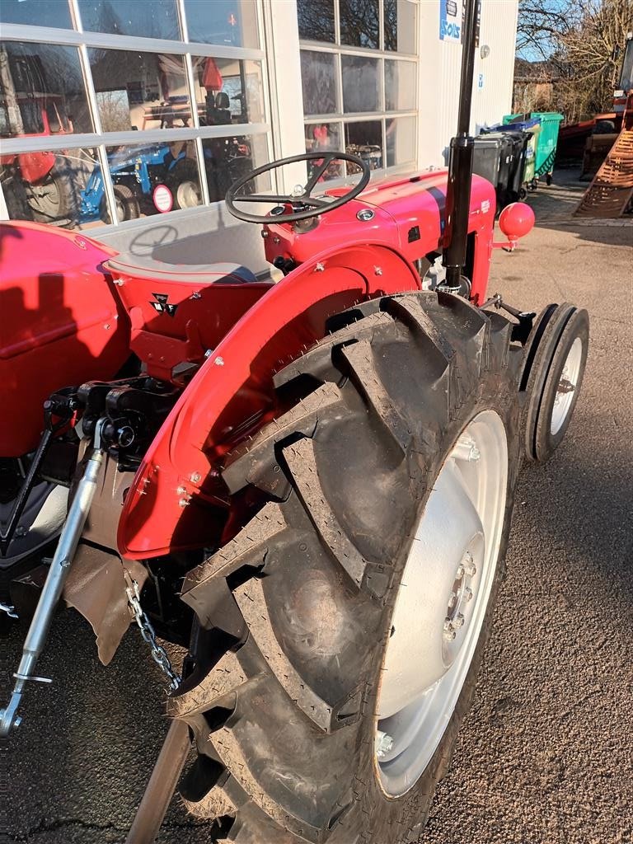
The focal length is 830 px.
Along the camera's viewing axis, the front wheel at (552, 378) is 10.5ft out.
The red fender at (241, 396) and the spot at (85, 723) differ in depth, and the closer of them is the red fender at (241, 396).
The distance of the red fender at (241, 396) from the front wheel at (552, 378) is about 5.4ft.
The metal chain at (149, 632) lies at roughly 6.6ft from the camera.
The range from the camera to the spot at (625, 471) is 11.1ft.
The metal chain at (149, 632) and the spot at (571, 540) sit about 5.4ft from each other.
